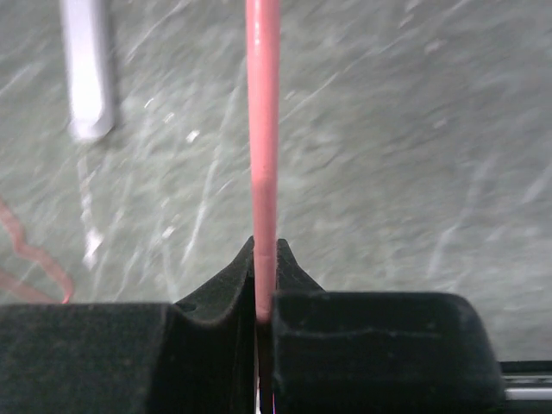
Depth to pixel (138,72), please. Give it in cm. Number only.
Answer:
32.3
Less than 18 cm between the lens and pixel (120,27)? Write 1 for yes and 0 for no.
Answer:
0
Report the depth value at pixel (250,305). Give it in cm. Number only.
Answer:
7.7
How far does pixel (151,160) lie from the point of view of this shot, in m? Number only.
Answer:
0.324
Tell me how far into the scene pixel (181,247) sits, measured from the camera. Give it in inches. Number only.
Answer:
12.8
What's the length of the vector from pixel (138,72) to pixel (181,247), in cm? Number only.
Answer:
17.4
